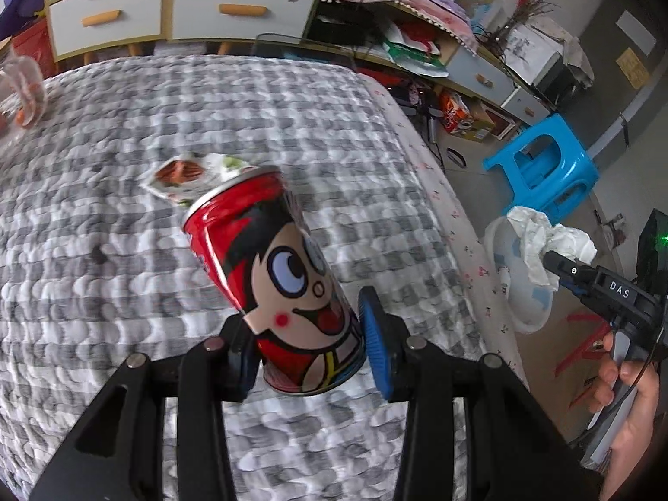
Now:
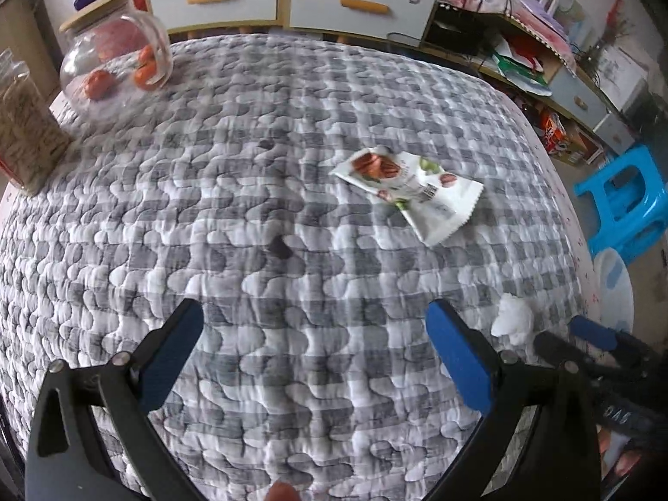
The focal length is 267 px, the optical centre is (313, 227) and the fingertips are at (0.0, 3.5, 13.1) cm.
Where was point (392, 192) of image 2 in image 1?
[181, 194]
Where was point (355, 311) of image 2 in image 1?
[154, 304]
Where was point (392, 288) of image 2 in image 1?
[187, 282]
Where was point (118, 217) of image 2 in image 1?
[3, 244]
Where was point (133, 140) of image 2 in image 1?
[13, 177]
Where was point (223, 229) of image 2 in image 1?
[61, 245]
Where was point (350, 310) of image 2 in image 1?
[150, 304]
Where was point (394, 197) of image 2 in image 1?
[180, 198]
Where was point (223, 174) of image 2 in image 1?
[65, 199]
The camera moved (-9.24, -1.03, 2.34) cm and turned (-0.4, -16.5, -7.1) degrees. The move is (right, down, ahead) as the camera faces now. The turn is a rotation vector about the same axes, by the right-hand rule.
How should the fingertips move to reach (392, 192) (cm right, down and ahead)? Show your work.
Same point in image 1: (181, 194)
Lens distortion: too large to triangulate
Depth ≈ 17.3 cm
Right of the camera ≈ 5.3 cm
Down from the camera ≈ -2.3 cm
From the fingertips = (right, down, depth) - fingertips = (5.3, -2.3, 17.3) - (0.0, 3.5, 13.1) = (5.3, -5.8, 4.2) cm
Would the fingertips close on that exact spot? no
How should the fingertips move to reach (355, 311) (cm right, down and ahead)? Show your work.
Same point in image 1: (154, 304)
Lens distortion: too large to triangulate
Depth ≈ 15.6 cm
Right of the camera ≈ 2.6 cm
Down from the camera ≈ 5.1 cm
From the fingertips = (right, down, depth) - fingertips = (2.6, 5.1, 15.6) - (0.0, 3.5, 13.1) = (2.6, 1.6, 2.5) cm
Would the fingertips close on that exact spot? no
